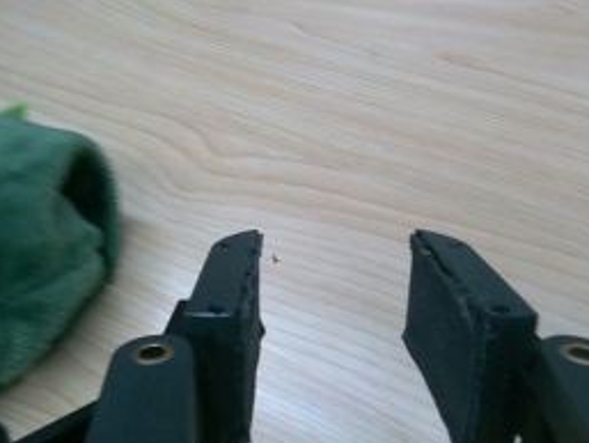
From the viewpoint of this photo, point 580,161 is 20.0 cm away.
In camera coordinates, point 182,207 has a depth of 22.1 cm.
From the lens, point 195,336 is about 7.3 cm away.
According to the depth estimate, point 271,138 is 23.9 cm from the camera.
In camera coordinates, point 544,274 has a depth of 17.2 cm.
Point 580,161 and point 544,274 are 5.8 cm apart.
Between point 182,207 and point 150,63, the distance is 12.1 cm.
